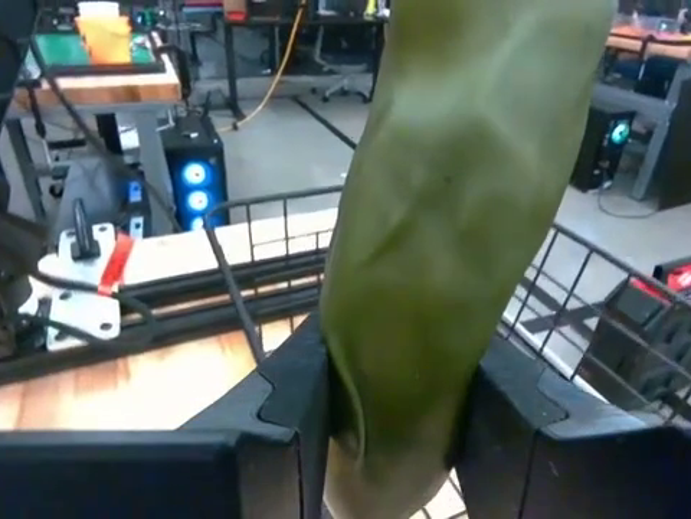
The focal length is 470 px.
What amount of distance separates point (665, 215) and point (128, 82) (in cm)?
271.4

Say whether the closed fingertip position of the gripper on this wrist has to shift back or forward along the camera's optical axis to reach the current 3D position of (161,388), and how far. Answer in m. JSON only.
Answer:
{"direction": "forward", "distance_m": 0.230}

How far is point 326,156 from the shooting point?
3049mm

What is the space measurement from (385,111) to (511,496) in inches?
2.32

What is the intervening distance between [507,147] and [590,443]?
0.038 m

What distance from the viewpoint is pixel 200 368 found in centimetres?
35.7

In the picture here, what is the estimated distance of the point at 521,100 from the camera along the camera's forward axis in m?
0.063

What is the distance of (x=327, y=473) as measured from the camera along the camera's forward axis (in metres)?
0.093

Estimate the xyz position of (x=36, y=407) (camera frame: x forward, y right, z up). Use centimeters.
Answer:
(32.0, -21.1, -10.1)

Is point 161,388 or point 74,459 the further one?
point 161,388

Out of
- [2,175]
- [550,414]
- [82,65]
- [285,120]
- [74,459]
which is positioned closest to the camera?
[74,459]

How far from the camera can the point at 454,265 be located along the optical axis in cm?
7.0

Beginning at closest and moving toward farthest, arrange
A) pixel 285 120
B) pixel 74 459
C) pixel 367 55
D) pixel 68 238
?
pixel 74 459 < pixel 68 238 < pixel 285 120 < pixel 367 55

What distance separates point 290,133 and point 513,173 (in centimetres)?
353.7

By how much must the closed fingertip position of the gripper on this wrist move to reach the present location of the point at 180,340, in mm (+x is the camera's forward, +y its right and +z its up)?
(269, -144, -47)

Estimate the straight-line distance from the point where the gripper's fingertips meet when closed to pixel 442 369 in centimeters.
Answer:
3.3

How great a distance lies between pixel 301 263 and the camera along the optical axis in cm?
45.3

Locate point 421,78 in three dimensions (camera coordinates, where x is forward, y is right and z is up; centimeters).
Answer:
(6.7, 1.1, 2.6)

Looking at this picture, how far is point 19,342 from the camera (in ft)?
1.084

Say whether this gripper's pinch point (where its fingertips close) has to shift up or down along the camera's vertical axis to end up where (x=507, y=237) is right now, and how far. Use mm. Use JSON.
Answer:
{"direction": "up", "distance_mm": 21}

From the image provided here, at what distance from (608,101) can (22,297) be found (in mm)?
3128

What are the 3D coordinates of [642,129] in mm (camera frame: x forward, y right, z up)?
(2668, 1713, 750)

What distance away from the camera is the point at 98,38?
120.6 centimetres

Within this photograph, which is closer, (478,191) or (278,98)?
(478,191)

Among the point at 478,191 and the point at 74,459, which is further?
the point at 478,191

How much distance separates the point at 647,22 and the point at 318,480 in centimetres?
357.8

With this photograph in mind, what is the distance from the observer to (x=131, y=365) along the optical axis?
356 millimetres
